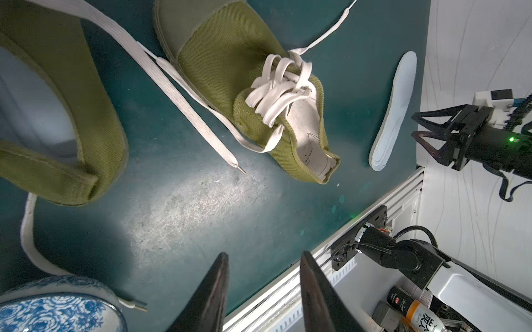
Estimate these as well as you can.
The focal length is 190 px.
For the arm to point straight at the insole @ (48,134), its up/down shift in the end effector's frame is 42 millimeters up.
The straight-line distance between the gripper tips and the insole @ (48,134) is 183 millimeters.
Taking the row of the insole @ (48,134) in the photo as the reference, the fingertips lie below it.
